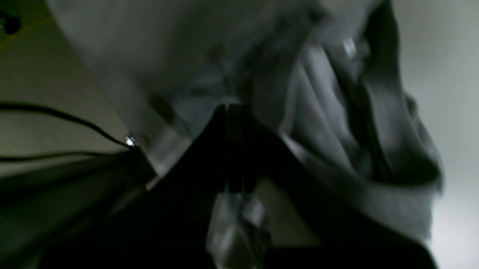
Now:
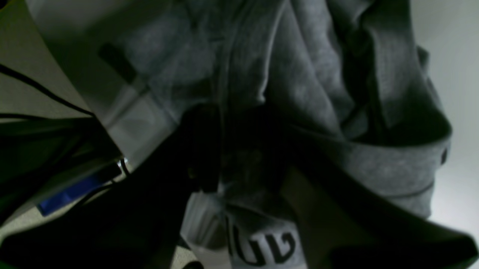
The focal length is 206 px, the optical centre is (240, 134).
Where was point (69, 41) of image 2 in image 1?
[128, 95]
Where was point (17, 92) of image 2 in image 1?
[42, 118]
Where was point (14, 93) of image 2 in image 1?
[40, 119]
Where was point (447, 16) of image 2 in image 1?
[437, 66]
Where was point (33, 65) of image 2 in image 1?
[59, 94]
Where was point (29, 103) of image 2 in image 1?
[52, 128]
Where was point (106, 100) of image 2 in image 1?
[154, 141]
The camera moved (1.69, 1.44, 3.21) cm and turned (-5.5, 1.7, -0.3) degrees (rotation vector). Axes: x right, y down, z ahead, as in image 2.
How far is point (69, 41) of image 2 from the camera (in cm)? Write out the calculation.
Match in image 1: (128, 95)
Lens distortion: small
Without the rotation = (128, 95) rotated by (5.5, -1.7, 0.3) degrees = (117, 73)
Disparity in x = 117 - 69 = 48 px
Pixels from centre = 117 - 240 = -123 px
Depth = (focal length * move right - pixels from centre * move ahead) / disparity = (206 * 1.69 - (-123) * 3.21) / 48 = (348.14 - (-394.83)) / 48 = 742.97 / 48 = 15.5 cm
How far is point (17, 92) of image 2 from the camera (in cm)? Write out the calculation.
Match in image 1: (42, 118)
Lens distortion: too large to triangulate
Depth by eye ≈ 85.2 cm
